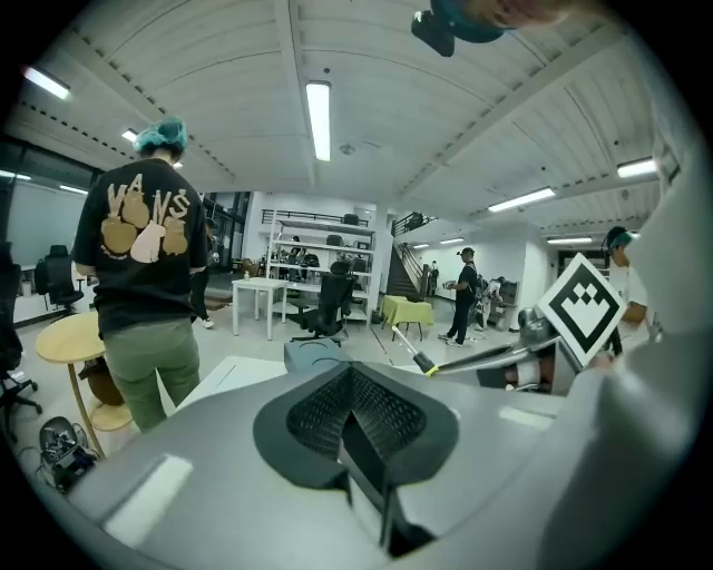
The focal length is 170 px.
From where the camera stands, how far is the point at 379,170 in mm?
2672

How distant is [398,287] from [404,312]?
3071 millimetres

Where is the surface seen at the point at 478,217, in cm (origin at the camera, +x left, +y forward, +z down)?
(-313.8, 344.3, -161.5)

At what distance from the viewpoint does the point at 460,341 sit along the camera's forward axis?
2534mm

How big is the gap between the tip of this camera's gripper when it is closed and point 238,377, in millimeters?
429

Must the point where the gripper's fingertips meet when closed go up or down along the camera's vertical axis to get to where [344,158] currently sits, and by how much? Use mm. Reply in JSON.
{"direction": "up", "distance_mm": 2103}

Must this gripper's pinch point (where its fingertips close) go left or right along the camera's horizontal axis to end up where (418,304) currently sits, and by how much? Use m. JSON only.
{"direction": "right", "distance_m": 1.040}

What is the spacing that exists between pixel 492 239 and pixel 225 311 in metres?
6.92

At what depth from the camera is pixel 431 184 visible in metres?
2.78

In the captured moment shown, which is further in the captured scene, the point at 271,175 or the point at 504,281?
the point at 504,281

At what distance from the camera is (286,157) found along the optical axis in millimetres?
2419

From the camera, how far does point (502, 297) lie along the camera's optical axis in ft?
11.68

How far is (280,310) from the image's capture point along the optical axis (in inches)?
116.31

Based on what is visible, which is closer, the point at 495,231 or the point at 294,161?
the point at 294,161

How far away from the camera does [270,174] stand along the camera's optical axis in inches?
117.42

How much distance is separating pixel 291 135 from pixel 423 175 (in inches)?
85.43

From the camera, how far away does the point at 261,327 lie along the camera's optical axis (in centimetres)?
242.3

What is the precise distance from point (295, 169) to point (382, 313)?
3264 millimetres

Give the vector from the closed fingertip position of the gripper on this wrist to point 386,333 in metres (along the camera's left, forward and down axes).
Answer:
(-0.596, 2.774, 0.856)

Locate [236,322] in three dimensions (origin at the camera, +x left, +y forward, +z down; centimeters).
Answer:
(157.8, 201.1, 54.7)

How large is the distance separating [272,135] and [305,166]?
0.96 meters

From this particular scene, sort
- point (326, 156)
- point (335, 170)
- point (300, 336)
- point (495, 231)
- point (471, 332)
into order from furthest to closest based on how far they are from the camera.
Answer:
point (495, 231), point (471, 332), point (335, 170), point (300, 336), point (326, 156)

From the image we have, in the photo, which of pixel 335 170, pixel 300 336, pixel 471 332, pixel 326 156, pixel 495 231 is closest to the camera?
pixel 326 156

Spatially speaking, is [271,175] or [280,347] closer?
[280,347]

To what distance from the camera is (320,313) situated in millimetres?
1757

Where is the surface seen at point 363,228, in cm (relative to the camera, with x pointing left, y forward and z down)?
(-21.4, 298.2, -98.5)

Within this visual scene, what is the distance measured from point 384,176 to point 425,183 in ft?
2.50
